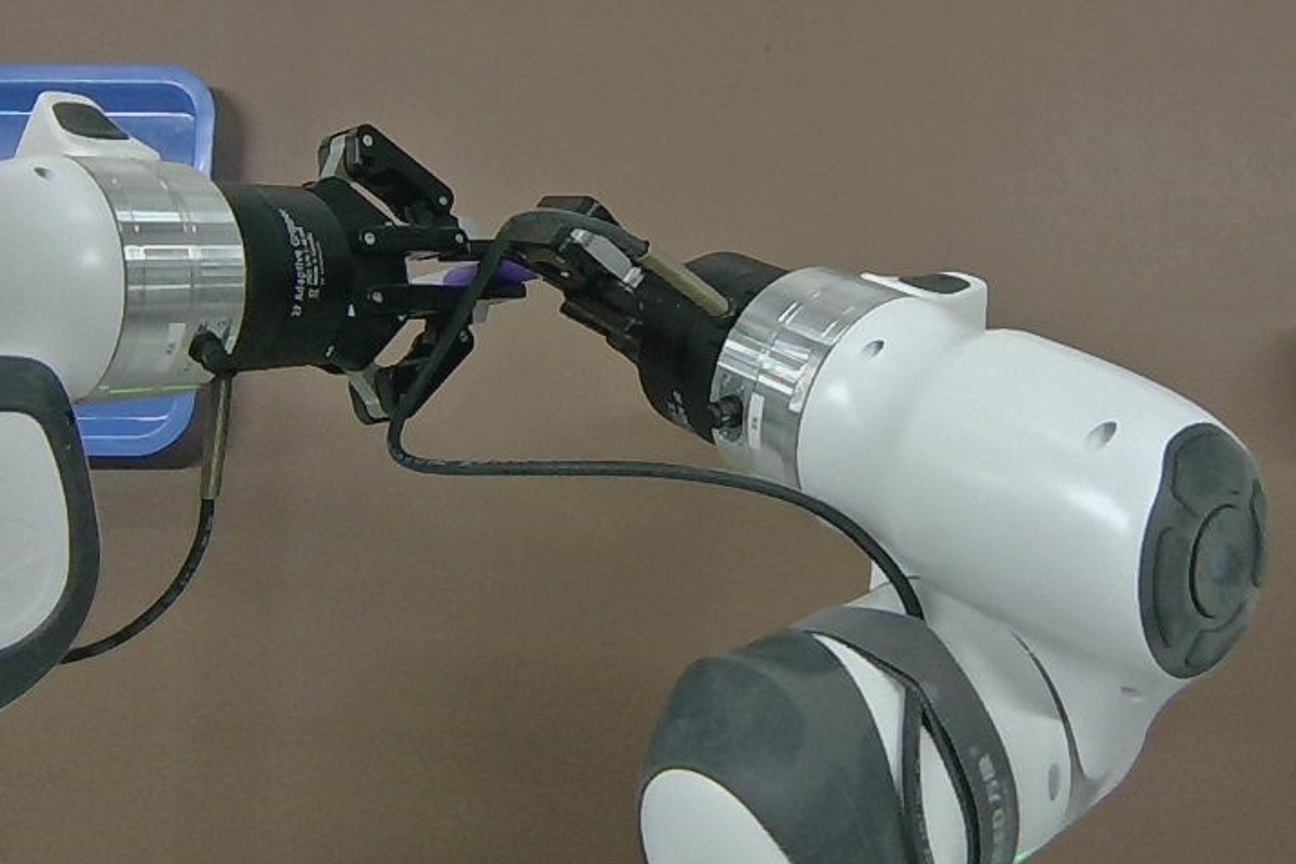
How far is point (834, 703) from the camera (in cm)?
35.4
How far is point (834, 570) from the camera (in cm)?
85.3
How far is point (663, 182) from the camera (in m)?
0.89
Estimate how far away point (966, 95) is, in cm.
90.2
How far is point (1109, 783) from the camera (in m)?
0.41
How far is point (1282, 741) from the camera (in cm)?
84.6
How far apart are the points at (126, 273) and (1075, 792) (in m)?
0.35
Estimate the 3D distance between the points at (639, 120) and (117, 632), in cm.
49.1
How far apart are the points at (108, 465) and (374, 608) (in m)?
0.21
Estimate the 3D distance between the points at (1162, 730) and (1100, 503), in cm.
58.7
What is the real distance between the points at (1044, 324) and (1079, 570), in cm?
55.3
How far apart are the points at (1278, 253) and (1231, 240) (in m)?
0.04
